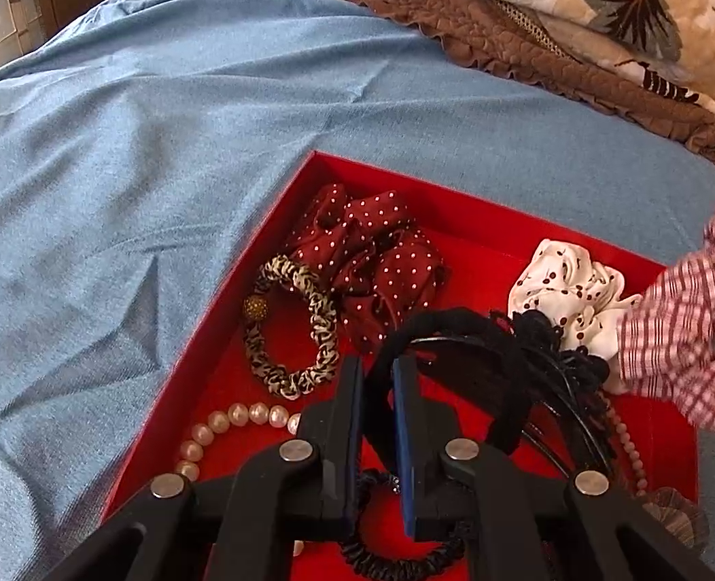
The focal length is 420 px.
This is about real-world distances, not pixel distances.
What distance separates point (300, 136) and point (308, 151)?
0.066 feet

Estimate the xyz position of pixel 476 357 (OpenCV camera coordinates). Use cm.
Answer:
(4.1, 2.4, 13.9)

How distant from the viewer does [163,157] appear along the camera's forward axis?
268 mm

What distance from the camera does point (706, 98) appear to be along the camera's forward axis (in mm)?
331

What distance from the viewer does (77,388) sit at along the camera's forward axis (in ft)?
0.55

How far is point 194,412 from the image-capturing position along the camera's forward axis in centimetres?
16.6

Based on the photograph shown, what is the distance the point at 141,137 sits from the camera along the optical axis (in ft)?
0.88

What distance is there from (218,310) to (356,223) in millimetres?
74

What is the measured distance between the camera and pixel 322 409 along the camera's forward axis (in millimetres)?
101

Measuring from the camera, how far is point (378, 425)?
4.62 inches

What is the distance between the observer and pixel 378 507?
0.507 ft

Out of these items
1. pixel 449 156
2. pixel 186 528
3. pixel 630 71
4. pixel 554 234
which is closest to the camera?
pixel 186 528

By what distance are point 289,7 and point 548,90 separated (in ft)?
1.04

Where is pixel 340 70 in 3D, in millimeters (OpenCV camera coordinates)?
(-18, -207, 355)

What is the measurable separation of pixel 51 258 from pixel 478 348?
246mm

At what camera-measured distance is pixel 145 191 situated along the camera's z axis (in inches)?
9.80

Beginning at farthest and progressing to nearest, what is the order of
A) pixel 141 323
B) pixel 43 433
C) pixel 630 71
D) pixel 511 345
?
1. pixel 630 71
2. pixel 141 323
3. pixel 43 433
4. pixel 511 345

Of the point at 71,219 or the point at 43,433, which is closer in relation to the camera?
the point at 43,433

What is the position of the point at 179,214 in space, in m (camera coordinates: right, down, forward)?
(-0.111, -0.046, 0.240)

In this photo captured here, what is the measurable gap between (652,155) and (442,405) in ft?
1.38

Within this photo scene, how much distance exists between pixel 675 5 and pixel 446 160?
1.075 ft

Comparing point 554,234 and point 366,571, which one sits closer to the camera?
point 366,571

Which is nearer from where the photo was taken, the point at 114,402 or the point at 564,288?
the point at 114,402
